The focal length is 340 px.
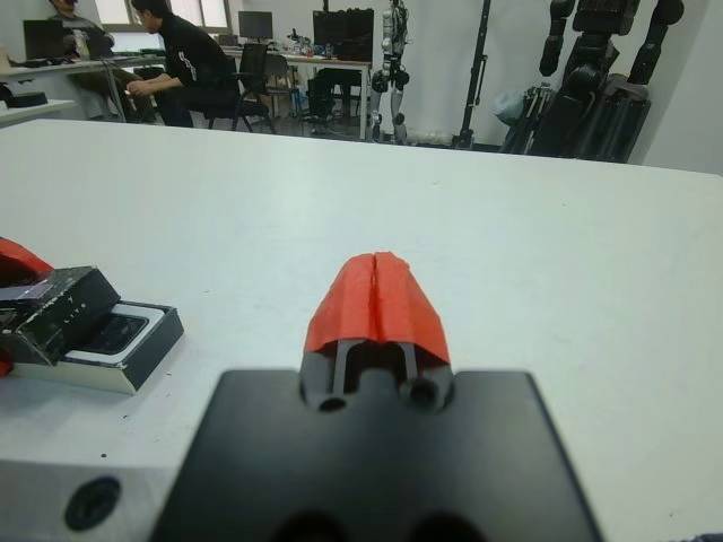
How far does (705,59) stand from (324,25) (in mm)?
2751

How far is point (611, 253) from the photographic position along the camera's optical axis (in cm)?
32.3

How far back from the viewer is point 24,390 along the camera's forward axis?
17.2 centimetres

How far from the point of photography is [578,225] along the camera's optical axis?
1.237 ft

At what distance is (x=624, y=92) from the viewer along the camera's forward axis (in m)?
1.749

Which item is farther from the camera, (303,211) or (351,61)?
(351,61)

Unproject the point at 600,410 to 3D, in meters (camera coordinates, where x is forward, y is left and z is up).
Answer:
(0.177, -0.120, -0.062)

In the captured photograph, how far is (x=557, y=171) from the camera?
555mm

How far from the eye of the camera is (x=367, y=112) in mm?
3134

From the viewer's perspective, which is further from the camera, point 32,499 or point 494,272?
point 494,272

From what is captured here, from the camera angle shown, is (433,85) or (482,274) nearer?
(482,274)

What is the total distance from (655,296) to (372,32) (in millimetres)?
3378

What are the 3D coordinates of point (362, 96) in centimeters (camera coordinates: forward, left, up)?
(301.7, 9.3, 175.8)

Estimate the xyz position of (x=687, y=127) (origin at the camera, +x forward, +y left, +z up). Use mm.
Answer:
(1581, -1519, 799)

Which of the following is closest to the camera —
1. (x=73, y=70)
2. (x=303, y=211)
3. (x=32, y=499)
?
(x=32, y=499)

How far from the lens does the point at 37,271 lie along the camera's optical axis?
0.187m

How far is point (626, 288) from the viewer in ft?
0.896

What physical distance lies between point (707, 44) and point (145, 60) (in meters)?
3.679

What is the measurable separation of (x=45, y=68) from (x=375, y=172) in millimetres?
2893

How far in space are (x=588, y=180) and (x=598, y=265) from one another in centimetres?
29.9

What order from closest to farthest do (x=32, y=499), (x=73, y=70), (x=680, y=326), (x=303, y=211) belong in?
1. (x=32, y=499)
2. (x=680, y=326)
3. (x=303, y=211)
4. (x=73, y=70)

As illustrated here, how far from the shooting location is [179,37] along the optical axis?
2.051m

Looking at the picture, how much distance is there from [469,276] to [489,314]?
0.166 feet
